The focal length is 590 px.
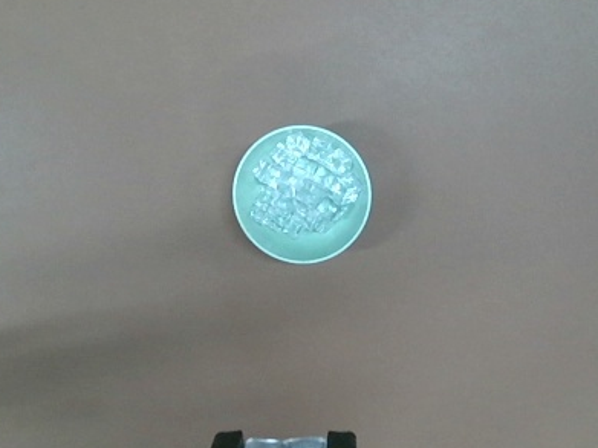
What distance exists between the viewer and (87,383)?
69.4 centimetres

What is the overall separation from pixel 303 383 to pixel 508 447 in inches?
9.67

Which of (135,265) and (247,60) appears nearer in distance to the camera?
(247,60)

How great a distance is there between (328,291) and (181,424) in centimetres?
24.0

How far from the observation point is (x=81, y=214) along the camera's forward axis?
25.92 inches

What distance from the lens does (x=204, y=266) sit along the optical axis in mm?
654

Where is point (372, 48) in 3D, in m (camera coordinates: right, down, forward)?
(0.074, -0.175, 0.595)

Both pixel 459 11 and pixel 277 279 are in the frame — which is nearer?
pixel 459 11

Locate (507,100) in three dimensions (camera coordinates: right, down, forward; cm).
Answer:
(20.9, -12.4, 58.9)

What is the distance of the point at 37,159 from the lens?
0.65m

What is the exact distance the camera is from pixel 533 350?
2.070 ft

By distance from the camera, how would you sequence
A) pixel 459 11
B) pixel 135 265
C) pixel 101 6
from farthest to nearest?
pixel 135 265 > pixel 101 6 > pixel 459 11

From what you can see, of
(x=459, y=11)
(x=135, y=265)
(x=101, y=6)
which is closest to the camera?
(x=459, y=11)

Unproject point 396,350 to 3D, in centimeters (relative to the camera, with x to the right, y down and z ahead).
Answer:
(10.9, 14.1, 64.7)

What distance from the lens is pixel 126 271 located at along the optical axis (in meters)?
0.66

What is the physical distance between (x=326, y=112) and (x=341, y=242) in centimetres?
13.5

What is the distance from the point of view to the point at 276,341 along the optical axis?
2.167 feet

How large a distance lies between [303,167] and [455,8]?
21.4 centimetres

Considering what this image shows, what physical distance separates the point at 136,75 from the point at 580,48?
0.45 meters

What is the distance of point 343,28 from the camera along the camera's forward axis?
595 mm

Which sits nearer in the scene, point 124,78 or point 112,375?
point 124,78

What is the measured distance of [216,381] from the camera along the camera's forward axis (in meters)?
0.68

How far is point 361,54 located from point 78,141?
313 millimetres
